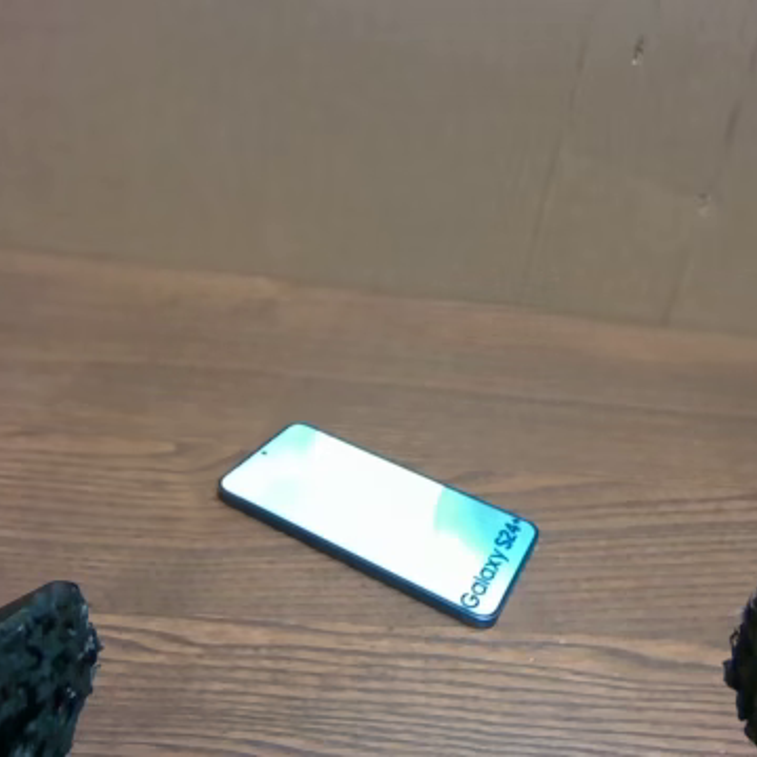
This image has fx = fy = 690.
How far are the fingers' ends from the phone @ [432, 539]? [mm] Reply in plain English. The gap between the jaw tips and the phone is about 251 mm.
